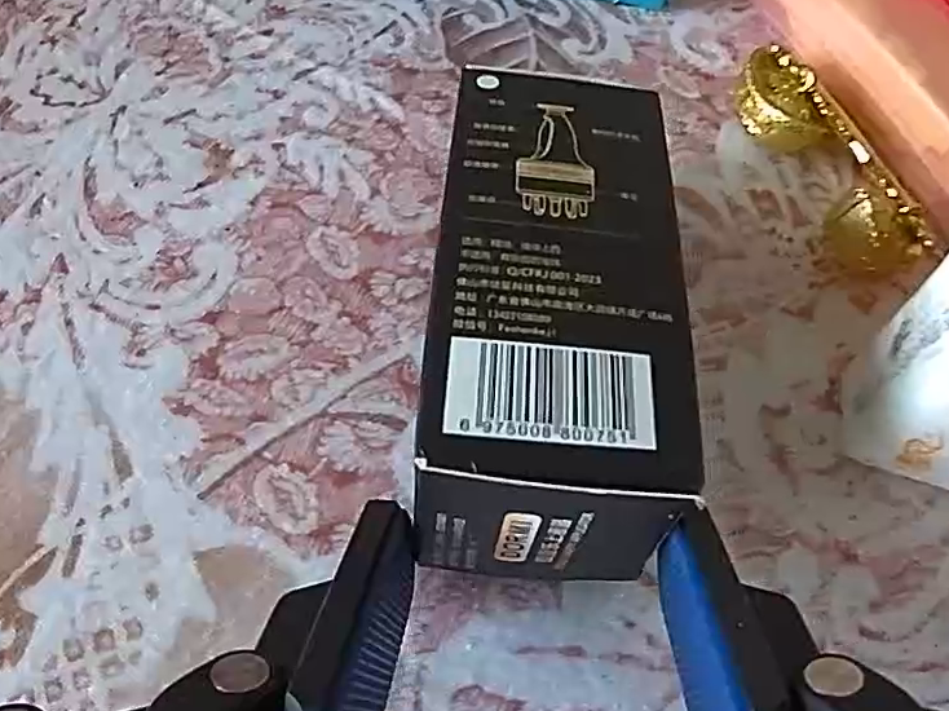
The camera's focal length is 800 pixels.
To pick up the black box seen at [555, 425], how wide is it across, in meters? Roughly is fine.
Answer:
0.04
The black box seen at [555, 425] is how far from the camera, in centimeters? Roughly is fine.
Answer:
10
